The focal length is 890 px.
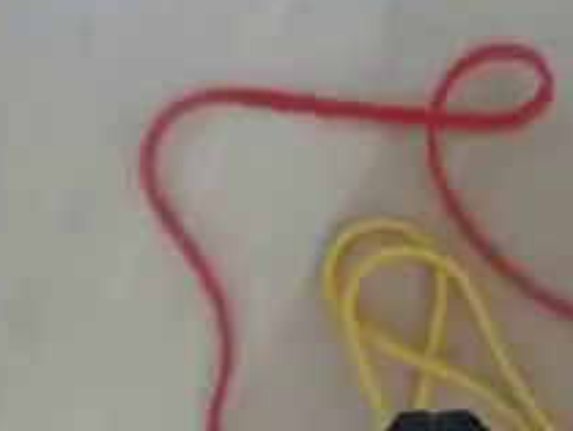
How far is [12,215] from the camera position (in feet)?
0.59

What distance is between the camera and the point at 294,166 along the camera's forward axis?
0.17 meters

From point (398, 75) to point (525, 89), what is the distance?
24mm

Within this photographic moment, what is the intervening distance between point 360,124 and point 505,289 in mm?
43

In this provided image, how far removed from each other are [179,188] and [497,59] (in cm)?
6.6

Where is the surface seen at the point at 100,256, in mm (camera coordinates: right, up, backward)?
(-37, -9, -180)

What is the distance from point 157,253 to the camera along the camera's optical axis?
0.586 ft

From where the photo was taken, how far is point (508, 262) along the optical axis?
0.563 ft

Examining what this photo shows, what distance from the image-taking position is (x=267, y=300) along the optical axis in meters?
0.18

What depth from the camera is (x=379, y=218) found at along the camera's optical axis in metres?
0.17

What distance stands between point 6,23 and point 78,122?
0.02m

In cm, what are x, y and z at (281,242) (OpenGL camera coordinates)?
(-0.1, -0.6, -17.6)

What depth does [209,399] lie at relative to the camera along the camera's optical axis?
180 millimetres

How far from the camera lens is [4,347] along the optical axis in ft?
0.60

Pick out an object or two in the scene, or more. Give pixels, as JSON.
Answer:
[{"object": "yellow rubber band", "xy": [396, 303]}, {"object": "red band", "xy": [185, 242]}]
